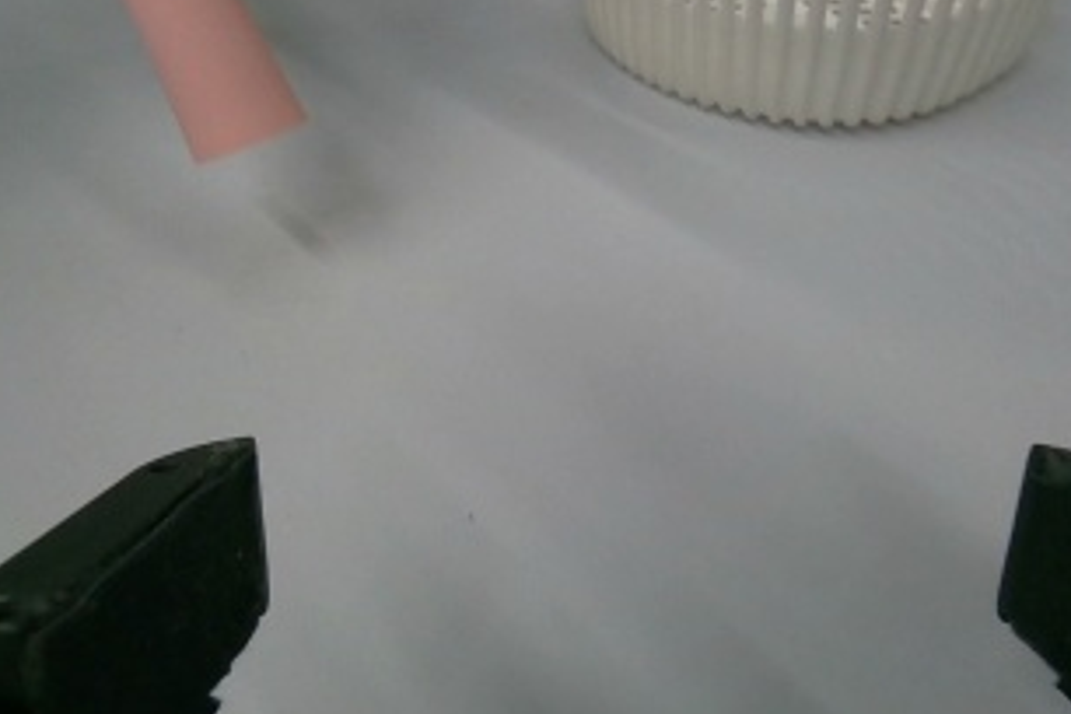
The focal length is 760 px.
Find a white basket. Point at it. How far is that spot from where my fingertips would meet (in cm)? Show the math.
Where the fingertips would meet: pixel (615, 450), depth ≈ 11.2 cm
White basket: pixel (789, 54), depth ≈ 20.1 cm
Forward = object depth − fingertip depth = 20.1 − 11.2 = 8.9 cm
Right of the fingertips ≈ 5.3 cm
Down from the fingertips ≈ -10.0 cm
Straight-line distance = √(forward² + right² + down²) = √(8.9² + 5.3² + (-10.0)²) = 14.4 cm
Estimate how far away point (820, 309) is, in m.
0.179
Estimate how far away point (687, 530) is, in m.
0.149
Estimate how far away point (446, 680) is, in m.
0.136
